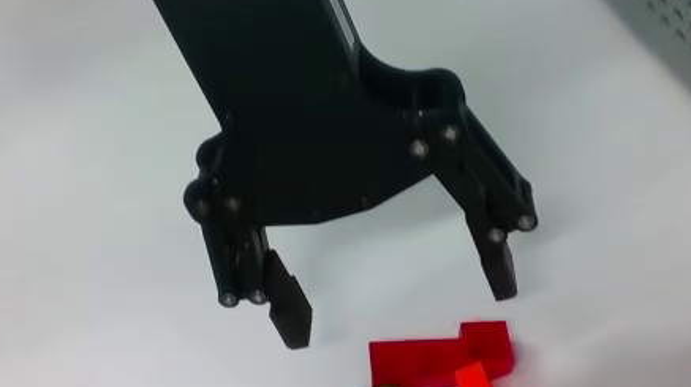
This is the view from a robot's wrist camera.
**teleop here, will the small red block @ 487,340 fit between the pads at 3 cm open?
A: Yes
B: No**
A

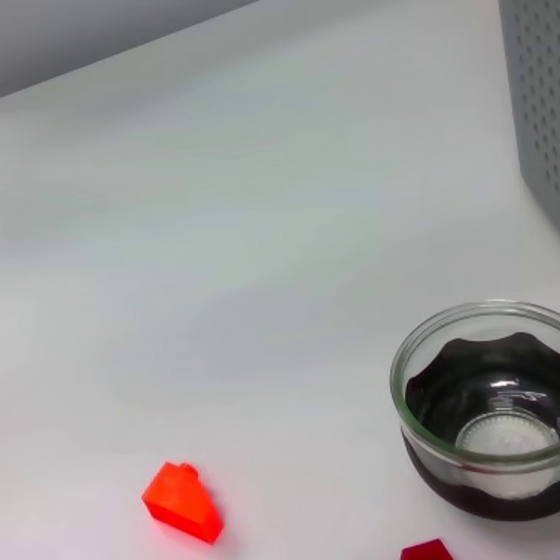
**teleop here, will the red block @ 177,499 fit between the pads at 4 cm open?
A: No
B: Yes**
B

